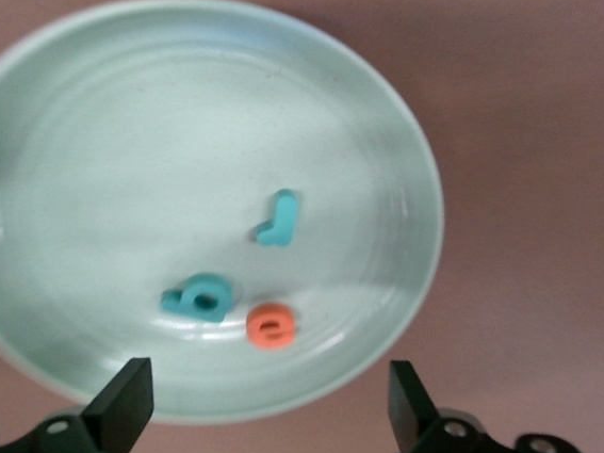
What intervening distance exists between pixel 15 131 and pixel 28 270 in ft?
0.212

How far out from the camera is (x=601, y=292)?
246 mm

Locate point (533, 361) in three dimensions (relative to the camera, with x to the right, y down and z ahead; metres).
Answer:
(0.152, 0.089, 0.269)

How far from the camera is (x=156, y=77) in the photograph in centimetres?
15.2

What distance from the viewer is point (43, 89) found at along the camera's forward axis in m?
0.141

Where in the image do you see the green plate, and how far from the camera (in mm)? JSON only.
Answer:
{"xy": [405, 154], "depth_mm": 166}

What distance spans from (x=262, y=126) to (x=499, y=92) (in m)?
0.104

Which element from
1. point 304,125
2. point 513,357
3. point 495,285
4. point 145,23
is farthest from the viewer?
point 513,357

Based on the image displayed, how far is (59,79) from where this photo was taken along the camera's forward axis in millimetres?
141

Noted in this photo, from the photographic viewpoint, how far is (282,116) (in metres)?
0.167

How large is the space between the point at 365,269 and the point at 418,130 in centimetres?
7.8

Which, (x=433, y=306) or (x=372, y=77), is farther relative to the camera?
(x=433, y=306)

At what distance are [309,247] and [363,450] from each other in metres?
0.182

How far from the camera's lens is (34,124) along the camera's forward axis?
0.150 m

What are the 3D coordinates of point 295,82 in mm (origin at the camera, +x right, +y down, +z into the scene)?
(-2, -56, 159)

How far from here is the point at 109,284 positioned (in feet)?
0.639

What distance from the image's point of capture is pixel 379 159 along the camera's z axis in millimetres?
176

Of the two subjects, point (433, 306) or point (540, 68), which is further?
point (433, 306)
